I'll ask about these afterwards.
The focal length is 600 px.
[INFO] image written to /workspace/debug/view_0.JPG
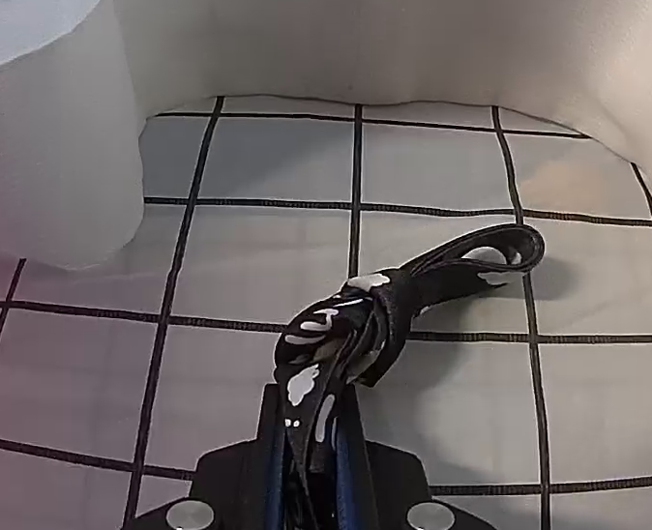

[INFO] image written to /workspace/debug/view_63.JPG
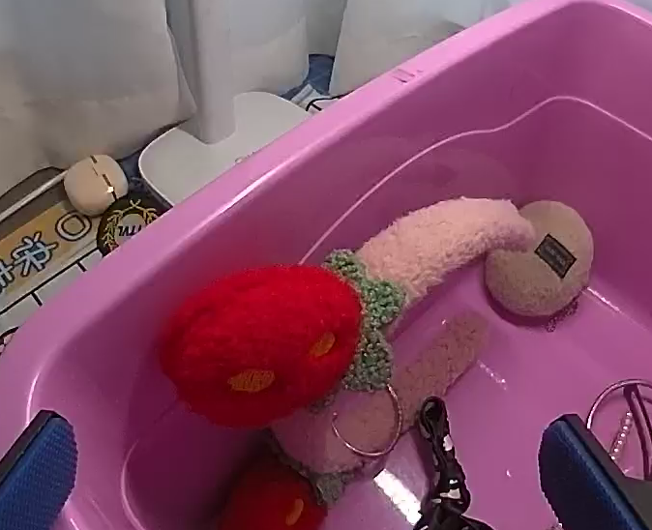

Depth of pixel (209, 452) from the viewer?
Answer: Estimated at 235 mm.
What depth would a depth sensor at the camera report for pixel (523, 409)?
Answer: Looks like 327 mm.
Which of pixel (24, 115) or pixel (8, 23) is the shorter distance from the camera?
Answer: Pretty sure it's pixel (8, 23).
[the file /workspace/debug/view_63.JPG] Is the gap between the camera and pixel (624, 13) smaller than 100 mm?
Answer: no
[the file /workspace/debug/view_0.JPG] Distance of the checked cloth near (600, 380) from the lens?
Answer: Maybe 146 mm.
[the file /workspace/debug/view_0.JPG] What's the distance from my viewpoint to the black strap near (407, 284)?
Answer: The depth is 134 mm.
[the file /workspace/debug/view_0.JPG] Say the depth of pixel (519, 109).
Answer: Its depth is about 195 mm.
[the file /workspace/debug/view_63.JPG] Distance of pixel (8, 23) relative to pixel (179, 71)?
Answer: The distance is about 127 mm.
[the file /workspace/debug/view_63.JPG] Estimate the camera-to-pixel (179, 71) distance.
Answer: I'd say 392 mm.
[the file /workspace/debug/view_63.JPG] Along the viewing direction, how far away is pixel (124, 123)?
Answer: About 408 mm.
